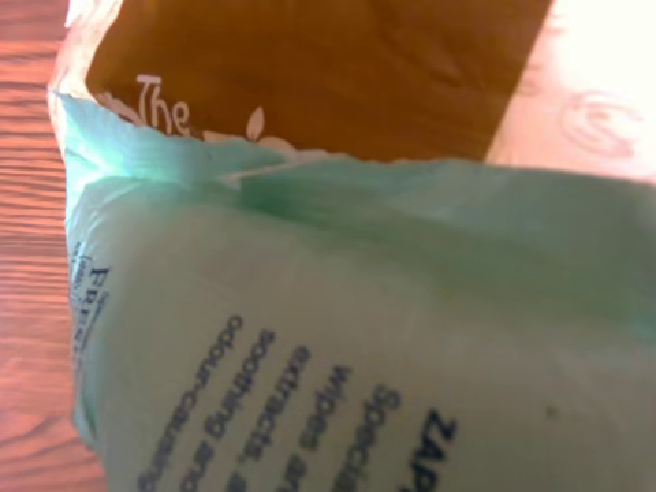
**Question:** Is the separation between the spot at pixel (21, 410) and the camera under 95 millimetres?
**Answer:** No

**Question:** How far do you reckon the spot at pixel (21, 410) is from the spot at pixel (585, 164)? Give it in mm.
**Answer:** 261 millimetres

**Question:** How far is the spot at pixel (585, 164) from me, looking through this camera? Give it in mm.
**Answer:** 156 millimetres

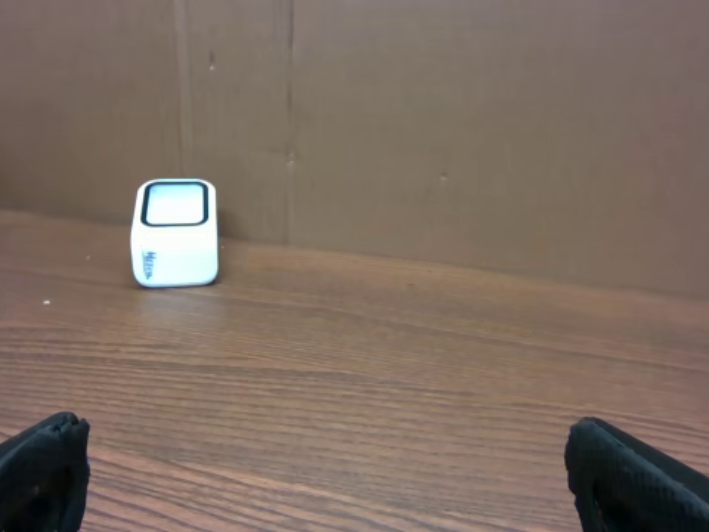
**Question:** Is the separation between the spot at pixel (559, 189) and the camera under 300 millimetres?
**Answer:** No

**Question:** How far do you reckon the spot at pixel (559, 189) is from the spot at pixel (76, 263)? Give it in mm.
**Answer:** 583 millimetres

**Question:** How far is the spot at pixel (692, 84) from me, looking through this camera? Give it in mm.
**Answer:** 512 millimetres

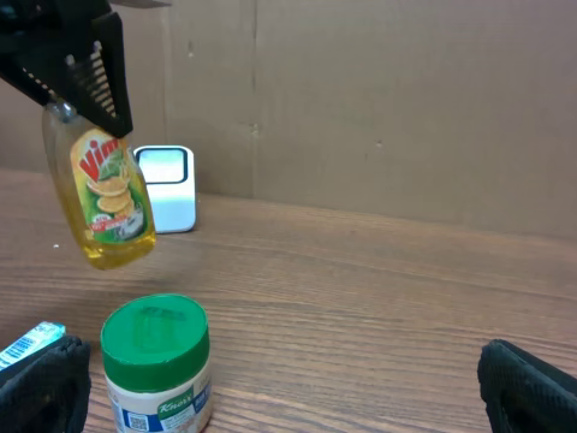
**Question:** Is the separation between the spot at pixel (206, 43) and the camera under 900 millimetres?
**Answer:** Yes

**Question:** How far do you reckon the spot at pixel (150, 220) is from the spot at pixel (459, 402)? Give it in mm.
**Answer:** 289 millimetres

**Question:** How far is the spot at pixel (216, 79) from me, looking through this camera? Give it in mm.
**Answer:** 594 millimetres

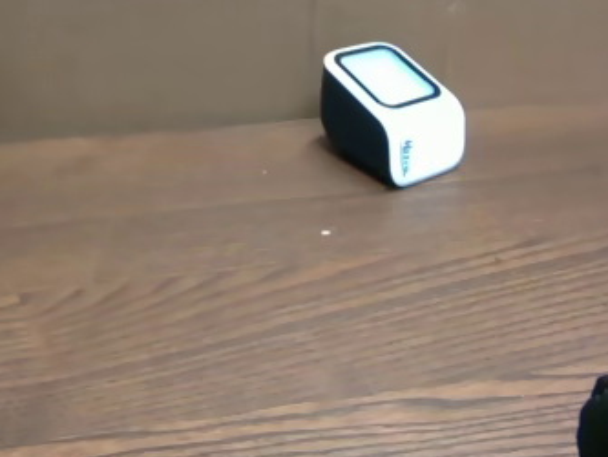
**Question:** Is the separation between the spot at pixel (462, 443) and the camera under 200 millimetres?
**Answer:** No

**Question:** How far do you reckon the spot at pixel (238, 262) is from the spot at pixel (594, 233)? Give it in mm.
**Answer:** 265 millimetres

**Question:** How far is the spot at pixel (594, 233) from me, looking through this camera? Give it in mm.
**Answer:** 455 millimetres

